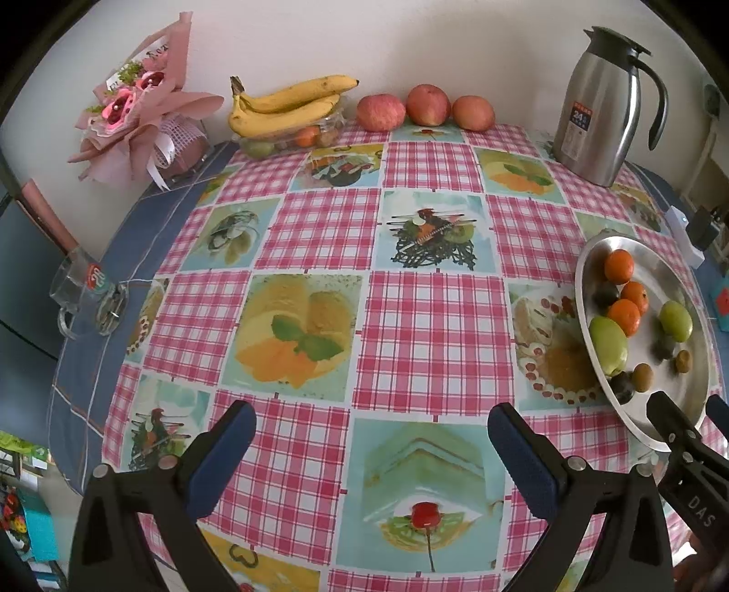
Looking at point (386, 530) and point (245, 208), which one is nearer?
point (386, 530)

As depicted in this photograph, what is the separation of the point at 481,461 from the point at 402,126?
489mm

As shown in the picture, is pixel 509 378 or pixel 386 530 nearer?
pixel 386 530

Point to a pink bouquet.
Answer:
(141, 119)

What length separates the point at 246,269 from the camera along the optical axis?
0.27 m

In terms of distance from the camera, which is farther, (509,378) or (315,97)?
(315,97)

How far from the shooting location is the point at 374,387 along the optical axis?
20.4cm

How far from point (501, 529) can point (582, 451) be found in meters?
0.09

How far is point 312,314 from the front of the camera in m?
0.24

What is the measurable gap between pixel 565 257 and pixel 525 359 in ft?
0.44

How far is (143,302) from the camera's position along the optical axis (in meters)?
0.28

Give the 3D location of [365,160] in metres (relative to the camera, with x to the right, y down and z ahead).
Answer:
(-0.006, -0.220, 0.339)

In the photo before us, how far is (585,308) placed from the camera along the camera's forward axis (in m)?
0.20

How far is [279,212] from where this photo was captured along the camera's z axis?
1.020ft

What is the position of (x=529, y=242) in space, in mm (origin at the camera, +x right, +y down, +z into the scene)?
(168, -82, 250)

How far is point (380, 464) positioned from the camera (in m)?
0.18

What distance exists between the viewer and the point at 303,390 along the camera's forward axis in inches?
8.25

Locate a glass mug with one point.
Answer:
(87, 296)

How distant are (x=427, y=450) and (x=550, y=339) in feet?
0.46
